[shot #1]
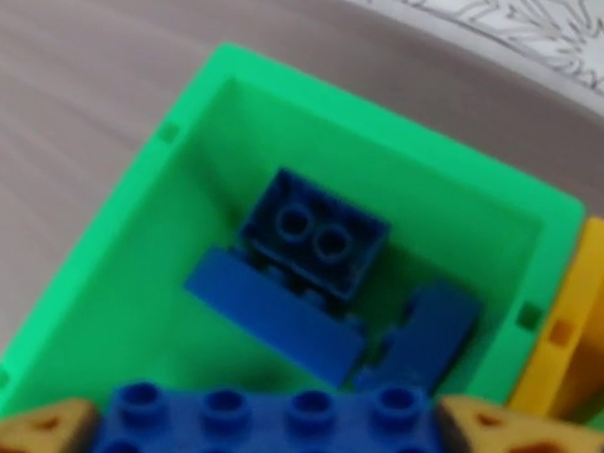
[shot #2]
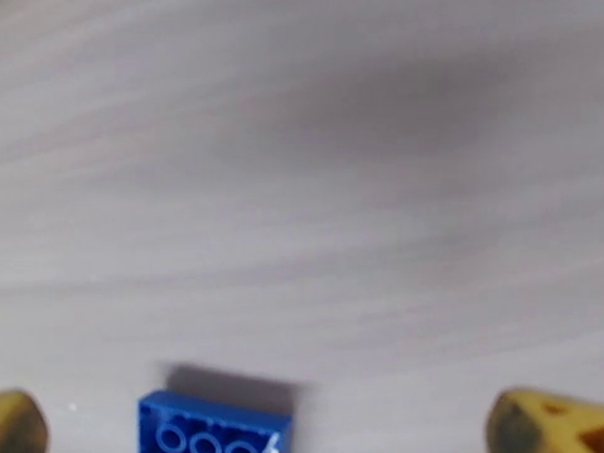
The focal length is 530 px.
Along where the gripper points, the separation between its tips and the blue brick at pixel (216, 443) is 61 millimeters.
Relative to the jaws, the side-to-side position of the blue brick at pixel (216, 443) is 25 millimeters to the left.
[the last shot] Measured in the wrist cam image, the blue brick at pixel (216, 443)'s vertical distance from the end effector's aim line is 102 millimeters down.
